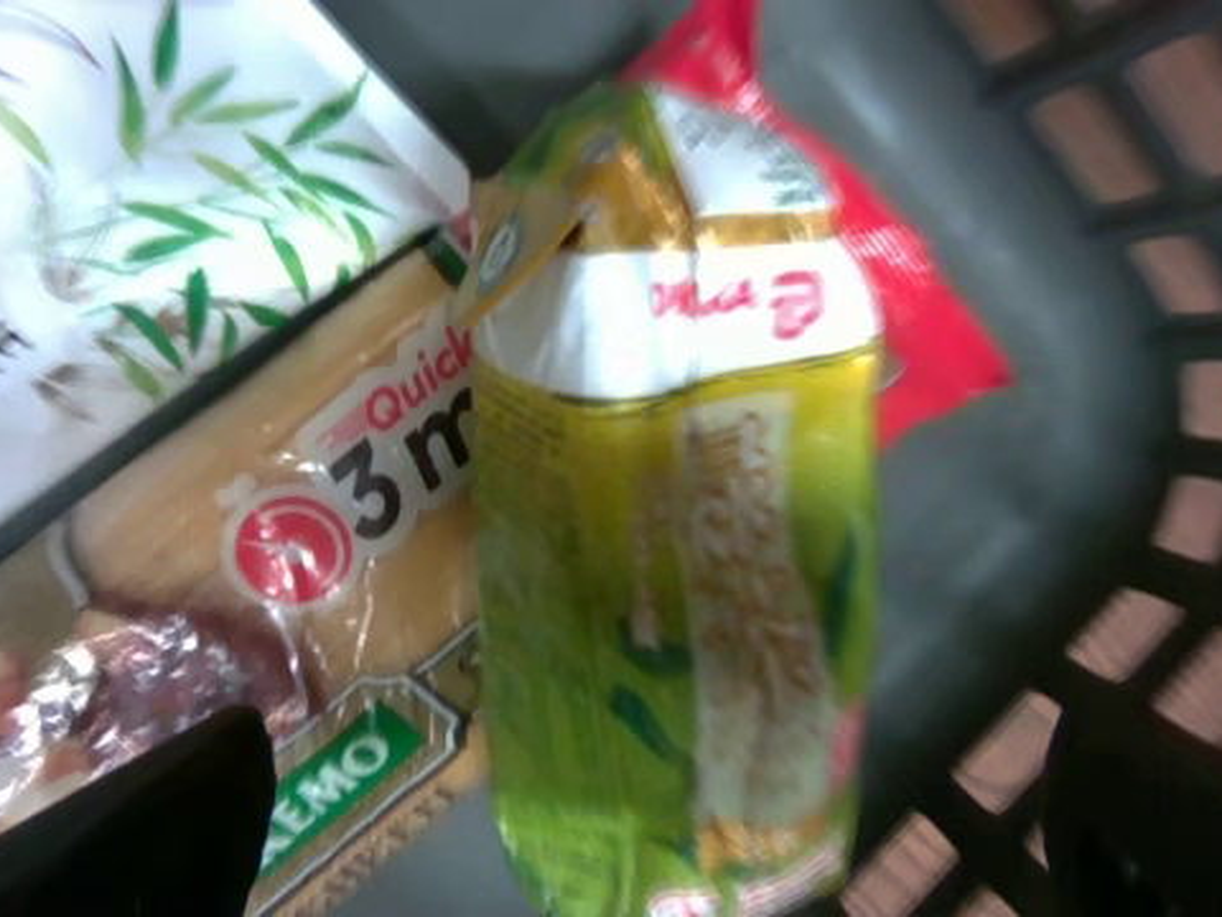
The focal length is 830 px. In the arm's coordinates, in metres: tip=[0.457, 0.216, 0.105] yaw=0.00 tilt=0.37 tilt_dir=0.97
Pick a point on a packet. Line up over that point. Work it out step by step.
Packet: at (128, 169)
Where the gripper would land: (610, 687)
Offset right in the image ≈ -0.066 m
Offset up in the image ≈ 0.071 m
Image right, in the arm's axes = (cos(yaw), sin(yaw)) = (cos(0.00), sin(0.00)) = (1.000, 0.000)
Image up, in the arm's axes = (-sin(yaw), cos(yaw)) = (0.000, 1.000)
Move = offset right · image right + offset up · image up = -0.066 · (1.000, 0.000) + 0.071 · (0.000, 1.000) = (-0.066, 0.071) m
Goal = tip + move = (0.457, 0.216) + (-0.066, 0.071) = (0.391, 0.287) m
Distance to move = √((-0.066)² + 0.071²) = 0.097 m
Lined up already (within 0.02 m)? 0.097 ≥ 0.02, so no
